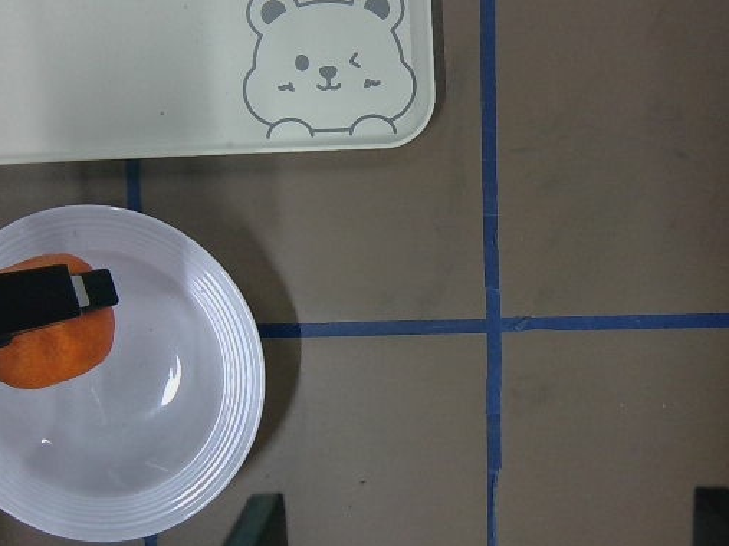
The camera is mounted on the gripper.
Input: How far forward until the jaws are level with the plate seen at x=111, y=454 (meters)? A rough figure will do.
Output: approximately 0.29 m
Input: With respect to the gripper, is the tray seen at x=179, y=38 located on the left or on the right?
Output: left
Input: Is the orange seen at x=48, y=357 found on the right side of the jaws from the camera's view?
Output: no
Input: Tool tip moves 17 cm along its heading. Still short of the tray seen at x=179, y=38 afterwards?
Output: yes
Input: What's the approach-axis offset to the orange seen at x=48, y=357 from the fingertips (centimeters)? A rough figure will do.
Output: approximately 18 cm
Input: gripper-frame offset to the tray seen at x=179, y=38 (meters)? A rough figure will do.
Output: left: 0.19 m, then up: 0.18 m, then forward: 0.31 m
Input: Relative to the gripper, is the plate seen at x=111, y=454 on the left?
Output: yes
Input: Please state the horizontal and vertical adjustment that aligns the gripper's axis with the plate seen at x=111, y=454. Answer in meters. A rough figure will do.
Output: left: 0.24 m, then down: 0.10 m
